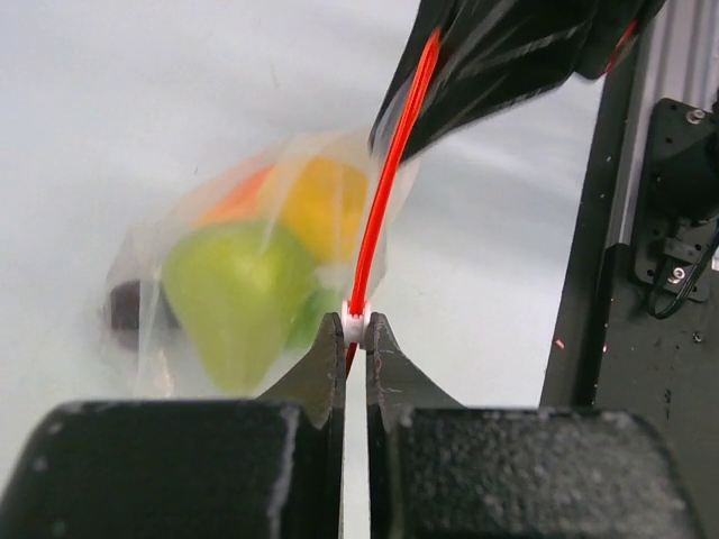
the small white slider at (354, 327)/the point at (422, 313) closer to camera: small white slider at (354, 327)
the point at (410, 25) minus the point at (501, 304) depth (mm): 75
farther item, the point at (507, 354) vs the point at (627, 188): point at (627, 188)
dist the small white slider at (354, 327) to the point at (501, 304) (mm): 264
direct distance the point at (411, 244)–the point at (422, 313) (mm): 61
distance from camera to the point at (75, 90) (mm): 372
